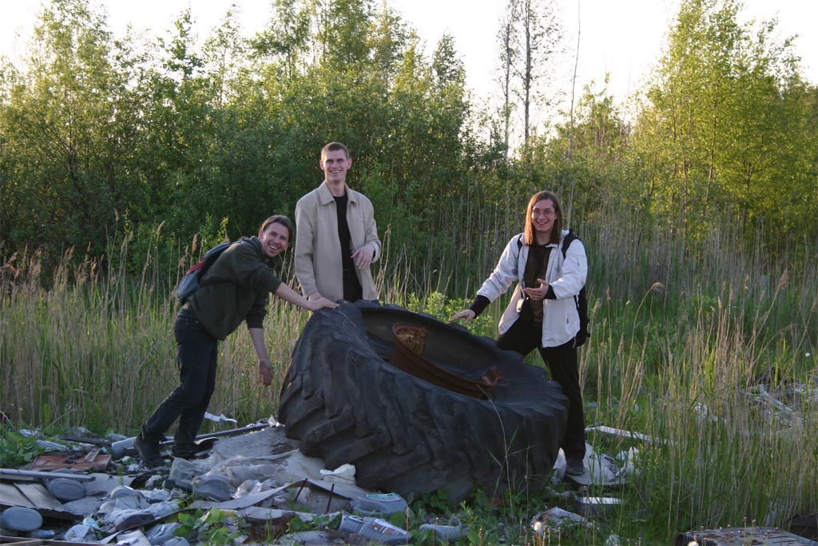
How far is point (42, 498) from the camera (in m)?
4.19
